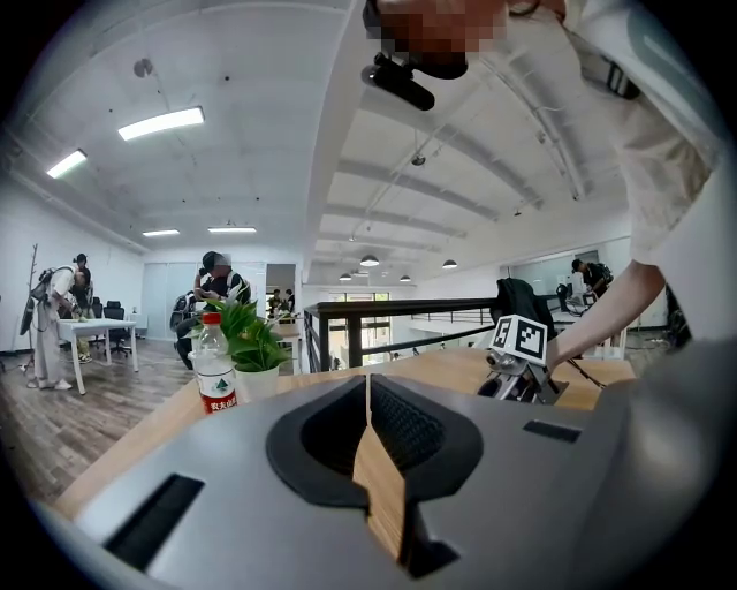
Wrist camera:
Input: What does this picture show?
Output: A fisheye view from a gripper over a table in a bright, white-walled workspace, with a bottle and a plant nearby and several people working around the room.
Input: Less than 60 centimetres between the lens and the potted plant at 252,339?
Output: Yes
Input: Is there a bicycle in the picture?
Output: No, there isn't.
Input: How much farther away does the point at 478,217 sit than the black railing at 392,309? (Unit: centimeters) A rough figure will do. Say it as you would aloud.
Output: Three hundred seventy-seven centimetres
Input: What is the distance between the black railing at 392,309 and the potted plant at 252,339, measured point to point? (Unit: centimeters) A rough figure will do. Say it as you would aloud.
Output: Sixty-five centimetres
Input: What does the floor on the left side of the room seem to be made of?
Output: It seems to be made of wood or wood-look planks.
